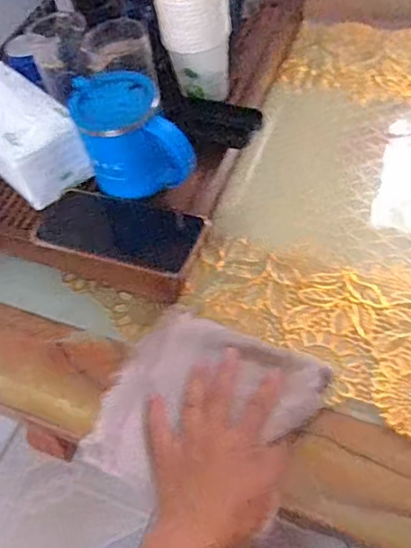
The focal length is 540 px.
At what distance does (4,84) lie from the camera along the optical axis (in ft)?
1.719

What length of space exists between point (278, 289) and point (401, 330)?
0.122 m

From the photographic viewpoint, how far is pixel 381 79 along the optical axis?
0.725 m

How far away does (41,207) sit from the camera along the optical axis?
0.567 metres

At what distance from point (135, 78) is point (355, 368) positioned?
341 mm

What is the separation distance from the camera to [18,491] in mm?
901

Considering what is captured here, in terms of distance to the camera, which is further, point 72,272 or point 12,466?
point 12,466

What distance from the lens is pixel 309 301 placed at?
54.1cm

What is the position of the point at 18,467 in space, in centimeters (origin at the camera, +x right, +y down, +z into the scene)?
(-32.4, 33.6, 92.2)

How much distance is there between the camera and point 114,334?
54.6 centimetres

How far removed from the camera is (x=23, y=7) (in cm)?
134.9

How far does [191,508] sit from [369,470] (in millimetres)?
160

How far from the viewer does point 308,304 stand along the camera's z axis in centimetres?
53.9

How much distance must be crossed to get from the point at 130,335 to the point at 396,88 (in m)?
0.477

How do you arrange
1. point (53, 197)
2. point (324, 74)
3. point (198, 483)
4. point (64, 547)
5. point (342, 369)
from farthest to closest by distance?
point (64, 547) → point (324, 74) → point (53, 197) → point (342, 369) → point (198, 483)

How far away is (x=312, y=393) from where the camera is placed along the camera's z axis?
461mm

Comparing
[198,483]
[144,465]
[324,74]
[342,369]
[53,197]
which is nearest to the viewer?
[198,483]

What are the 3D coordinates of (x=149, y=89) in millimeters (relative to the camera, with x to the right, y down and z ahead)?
(-53, -175, 509)

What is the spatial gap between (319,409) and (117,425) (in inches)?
7.01

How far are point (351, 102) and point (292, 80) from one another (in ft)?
0.284

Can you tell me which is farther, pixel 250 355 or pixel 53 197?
pixel 53 197

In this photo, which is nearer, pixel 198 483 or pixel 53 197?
pixel 198 483

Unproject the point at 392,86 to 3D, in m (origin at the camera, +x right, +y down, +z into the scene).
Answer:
(0.246, -0.245, 0.718)
